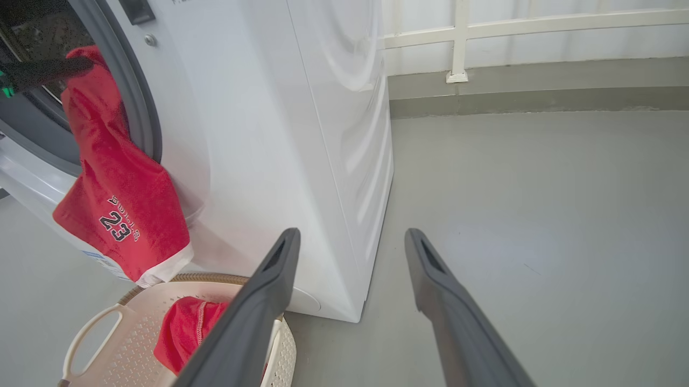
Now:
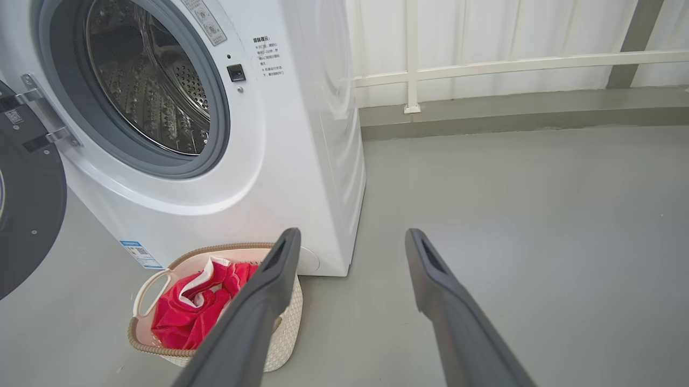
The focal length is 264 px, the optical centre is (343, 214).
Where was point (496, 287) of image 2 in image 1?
[581, 361]
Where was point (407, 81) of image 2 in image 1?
[453, 40]
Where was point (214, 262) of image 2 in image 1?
[180, 296]
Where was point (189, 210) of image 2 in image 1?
hidden
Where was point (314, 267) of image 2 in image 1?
[314, 309]
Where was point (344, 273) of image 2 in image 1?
[356, 319]
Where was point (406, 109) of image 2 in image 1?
[449, 78]
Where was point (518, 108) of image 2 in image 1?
[600, 79]
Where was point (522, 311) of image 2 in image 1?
out of view
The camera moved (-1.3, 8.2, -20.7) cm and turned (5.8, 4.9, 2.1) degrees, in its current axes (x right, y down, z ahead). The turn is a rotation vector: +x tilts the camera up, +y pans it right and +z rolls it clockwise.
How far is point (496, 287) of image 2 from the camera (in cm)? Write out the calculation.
Match in image 1: (581, 361)
Lens distortion: too large to triangulate
Estimated depth ≈ 59.3 cm
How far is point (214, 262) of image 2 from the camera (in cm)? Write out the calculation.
Match in image 1: (180, 296)
Lens distortion: small
With the camera's turn undone = (180, 296) rotated by (-5.8, -4.9, -2.1) degrees = (143, 340)
Shift in y = 340 − 262 = 78 px
Pixels from centre = 340 − 214 = 126 px
Depth = (focal length × move down − pixels from centre × move ahead) / shift = (264 × 8.2 − 126 × (-20.7)) / 78 = (2164.8 − (-2608.2)) / 78 = 4773 / 78 = 61.2 cm
